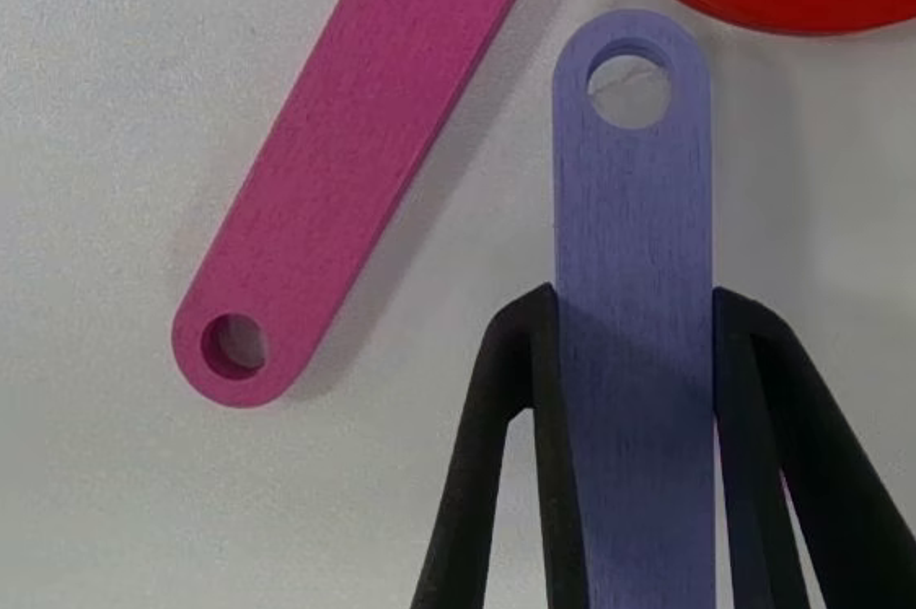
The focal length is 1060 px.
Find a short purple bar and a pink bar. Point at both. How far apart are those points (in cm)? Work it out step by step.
Short purple bar: pixel (633, 178), depth: about 11.8 cm
Pink bar: pixel (405, 78), depth: about 13.1 cm
Difference across the image: about 3.1 cm
Depth difference = 13.1 - 11.8 = 1.3 cm
Total distance = sqrt(difference across the image^2 + depth difference^2) = sqrt(3.1^2 + 1.3^2) = 3.4 cm
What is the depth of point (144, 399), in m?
0.15
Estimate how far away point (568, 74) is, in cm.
12.1
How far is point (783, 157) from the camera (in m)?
0.14
